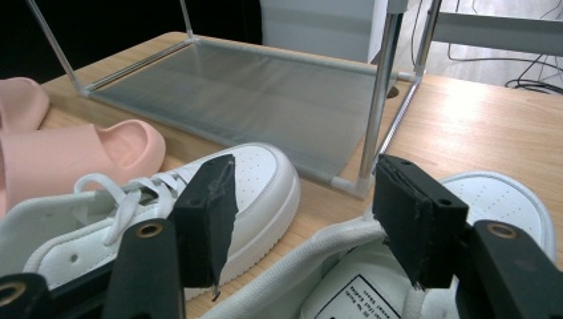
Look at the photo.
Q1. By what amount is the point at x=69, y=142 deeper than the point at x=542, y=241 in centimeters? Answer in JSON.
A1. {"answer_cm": 9}

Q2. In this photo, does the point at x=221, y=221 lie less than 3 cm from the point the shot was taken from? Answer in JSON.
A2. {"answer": false}

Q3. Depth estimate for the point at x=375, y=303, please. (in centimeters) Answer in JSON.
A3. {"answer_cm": 15}

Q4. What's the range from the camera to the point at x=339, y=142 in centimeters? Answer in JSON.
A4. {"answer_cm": 34}

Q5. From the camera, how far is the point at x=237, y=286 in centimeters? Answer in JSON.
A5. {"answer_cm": 22}

